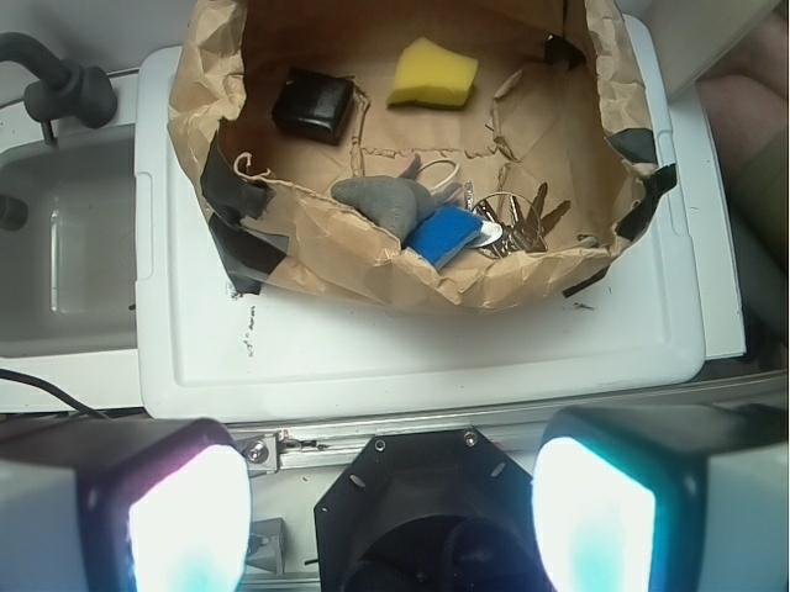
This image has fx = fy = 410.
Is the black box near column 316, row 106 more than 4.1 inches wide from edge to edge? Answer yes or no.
No
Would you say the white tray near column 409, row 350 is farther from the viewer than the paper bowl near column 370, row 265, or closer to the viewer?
Farther
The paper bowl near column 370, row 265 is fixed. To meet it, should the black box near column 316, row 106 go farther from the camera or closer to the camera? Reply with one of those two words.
Closer
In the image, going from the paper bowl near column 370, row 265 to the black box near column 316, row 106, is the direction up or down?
Up
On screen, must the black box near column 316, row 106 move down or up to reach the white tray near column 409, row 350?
Down
